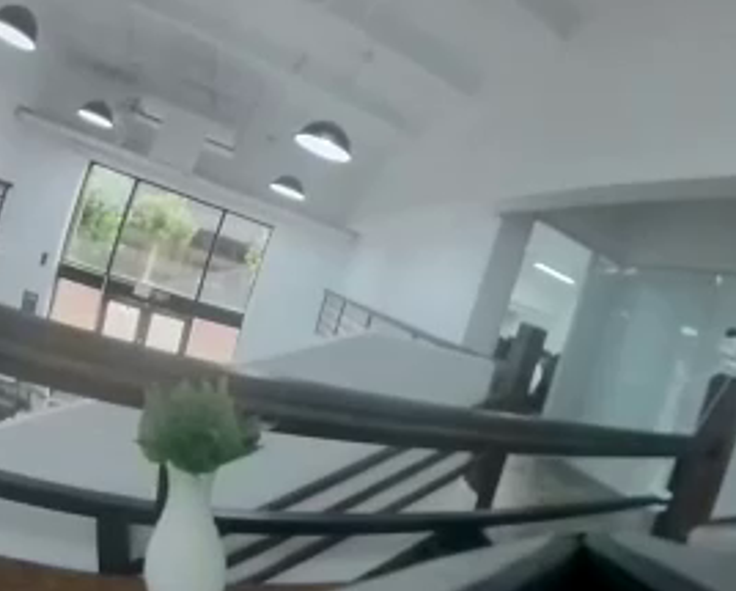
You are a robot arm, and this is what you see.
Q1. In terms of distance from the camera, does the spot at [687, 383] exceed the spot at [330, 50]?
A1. No

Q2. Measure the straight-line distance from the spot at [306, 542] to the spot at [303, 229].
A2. 563cm

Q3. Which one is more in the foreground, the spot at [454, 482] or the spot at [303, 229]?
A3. The spot at [454, 482]

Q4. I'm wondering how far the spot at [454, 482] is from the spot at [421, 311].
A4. 224cm

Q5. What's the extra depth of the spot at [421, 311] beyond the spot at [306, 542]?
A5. 227cm

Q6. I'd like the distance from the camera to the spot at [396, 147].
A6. 620cm

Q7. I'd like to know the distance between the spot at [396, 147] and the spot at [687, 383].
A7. 508cm

